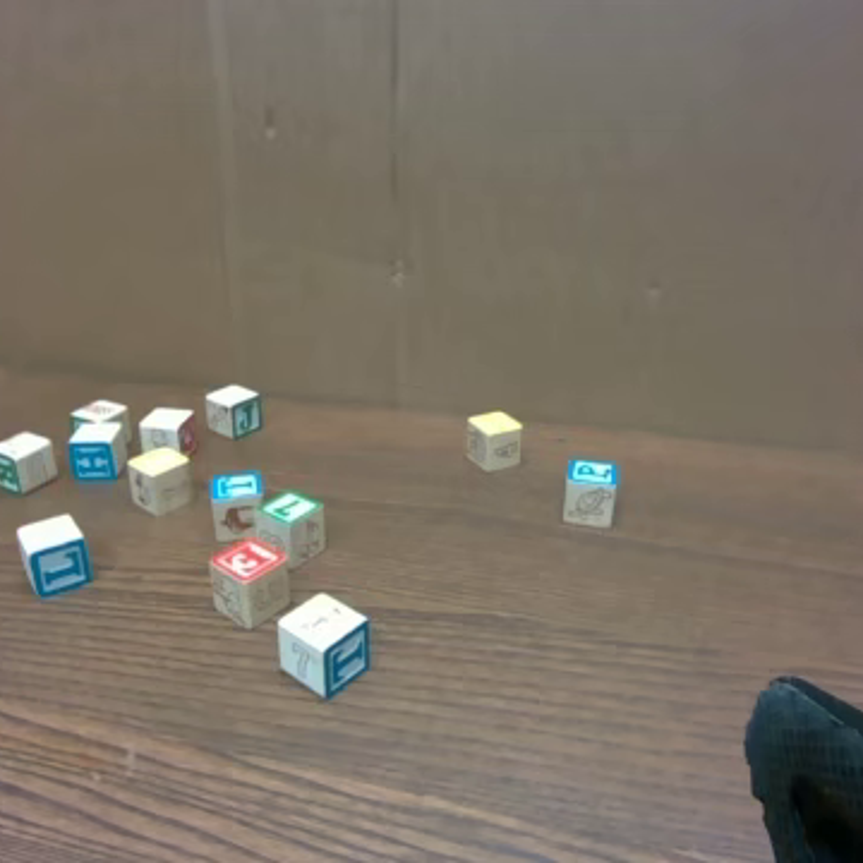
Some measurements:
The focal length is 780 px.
Q: How far should I advance the hand so its fingertips are level with the red-faced cube at [250, 571]? (Unit: centimetres)
A: approx. 25.6 cm
Q: Relative to my gripper, is the pale cube at [53, 547] on the left or the right?
A: left
Q: Still short of the pale cube at [53, 547] after the jaws advance 20 cm straight ahead? (yes/no)
A: yes
Q: Left or right: which way must the jaws travel to line up with the red-faced cube at [250, 571]?
A: left
